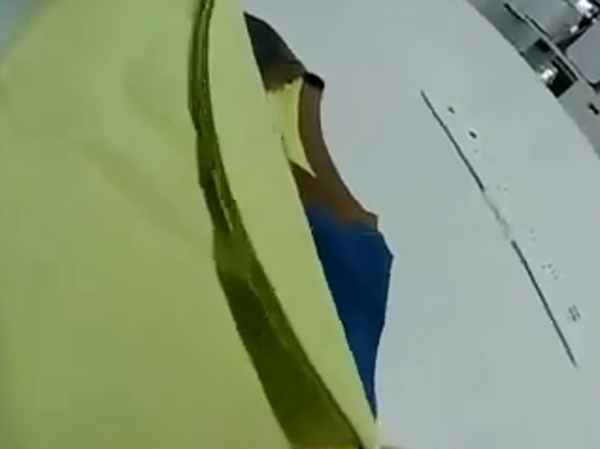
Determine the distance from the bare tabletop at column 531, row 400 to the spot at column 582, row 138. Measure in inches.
28.5 inches
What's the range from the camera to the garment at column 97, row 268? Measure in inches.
5.5 inches
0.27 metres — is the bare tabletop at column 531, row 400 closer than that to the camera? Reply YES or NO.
YES
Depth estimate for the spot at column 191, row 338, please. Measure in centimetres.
13.9 centimetres
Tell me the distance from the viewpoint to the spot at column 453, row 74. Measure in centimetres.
45.1 centimetres
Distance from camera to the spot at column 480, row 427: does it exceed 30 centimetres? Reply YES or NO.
NO
